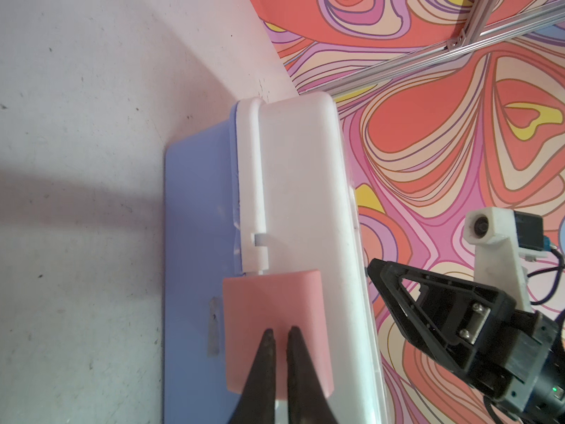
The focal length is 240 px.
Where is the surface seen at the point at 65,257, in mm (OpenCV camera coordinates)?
(-103, 20, 112)

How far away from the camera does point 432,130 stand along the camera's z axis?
634mm

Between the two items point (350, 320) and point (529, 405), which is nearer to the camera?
point (350, 320)

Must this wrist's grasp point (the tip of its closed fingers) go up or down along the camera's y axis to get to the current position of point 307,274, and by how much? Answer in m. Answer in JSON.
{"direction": "up", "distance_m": 0.024}

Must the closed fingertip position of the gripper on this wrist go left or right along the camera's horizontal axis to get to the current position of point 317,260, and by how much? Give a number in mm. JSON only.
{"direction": "right", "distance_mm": 19}

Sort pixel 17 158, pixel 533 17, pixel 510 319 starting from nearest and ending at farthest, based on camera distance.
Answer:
pixel 17 158 → pixel 510 319 → pixel 533 17

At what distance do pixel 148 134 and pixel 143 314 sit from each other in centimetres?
11.3

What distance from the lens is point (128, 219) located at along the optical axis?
5.65 inches

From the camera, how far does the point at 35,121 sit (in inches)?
4.20

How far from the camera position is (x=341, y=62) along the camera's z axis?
2.147 ft

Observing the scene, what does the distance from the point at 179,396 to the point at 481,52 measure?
89.8 centimetres

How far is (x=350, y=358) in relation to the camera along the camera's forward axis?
108mm

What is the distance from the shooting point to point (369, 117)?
0.701 metres

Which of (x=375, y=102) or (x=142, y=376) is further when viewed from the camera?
(x=375, y=102)

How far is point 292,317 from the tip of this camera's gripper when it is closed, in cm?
1.1

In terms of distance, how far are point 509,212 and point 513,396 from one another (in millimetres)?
134

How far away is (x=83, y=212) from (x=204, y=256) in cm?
6.5

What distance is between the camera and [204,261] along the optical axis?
146 millimetres

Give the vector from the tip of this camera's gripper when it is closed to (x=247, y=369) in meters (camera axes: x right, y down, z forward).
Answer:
(-0.013, 0.013, 0.007)

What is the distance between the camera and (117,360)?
128 millimetres

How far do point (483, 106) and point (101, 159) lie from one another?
80.0cm

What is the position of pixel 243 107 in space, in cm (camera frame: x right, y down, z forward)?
(-2.4, -6.0, 14.4)

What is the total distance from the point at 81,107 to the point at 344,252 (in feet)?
0.514

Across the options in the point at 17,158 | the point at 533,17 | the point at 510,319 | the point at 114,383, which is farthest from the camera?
the point at 533,17

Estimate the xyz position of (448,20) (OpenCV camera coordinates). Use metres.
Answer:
(0.410, -0.442, 0.578)

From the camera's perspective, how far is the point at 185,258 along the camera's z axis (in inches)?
6.04

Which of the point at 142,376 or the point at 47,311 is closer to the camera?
the point at 47,311
